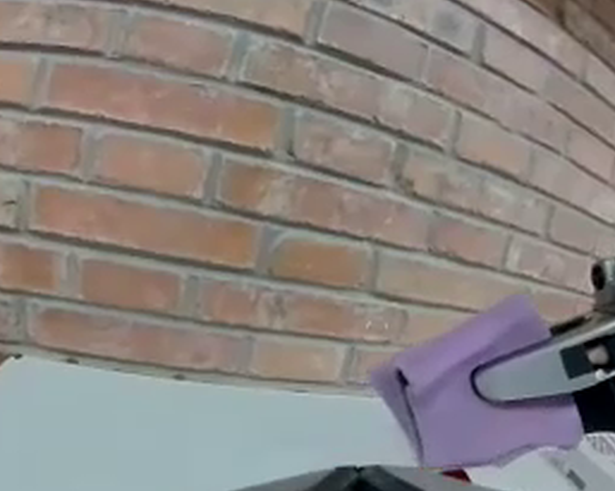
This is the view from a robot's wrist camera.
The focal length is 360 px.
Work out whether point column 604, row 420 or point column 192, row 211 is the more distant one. point column 192, row 211
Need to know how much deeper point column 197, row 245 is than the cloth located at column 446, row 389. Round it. 6 inches
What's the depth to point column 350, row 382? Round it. 16 inches
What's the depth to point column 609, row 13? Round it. 16 inches
